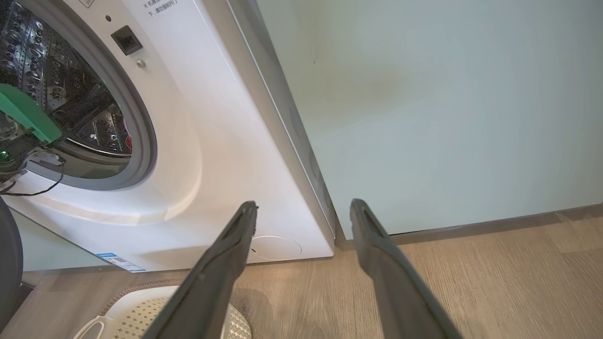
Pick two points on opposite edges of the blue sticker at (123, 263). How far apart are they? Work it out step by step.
Actual span: about 11.7 cm
Edges: (102, 253), (141, 272)
Apparent span = sqrt((141 - 102)^2 + (272 - 253)^2) = 43 px
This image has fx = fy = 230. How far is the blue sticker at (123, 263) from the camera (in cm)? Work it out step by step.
Depth = focal length * actual span / apparent span = 230 * 11.7 / 43 = 62.6 cm
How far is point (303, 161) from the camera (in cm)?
31.2
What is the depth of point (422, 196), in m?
0.337
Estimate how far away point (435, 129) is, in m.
0.256
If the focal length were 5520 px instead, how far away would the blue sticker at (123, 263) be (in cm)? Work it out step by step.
Depth = focal length * actual span / apparent span = 5520 * 11.7 / 43 = 1502.0 cm
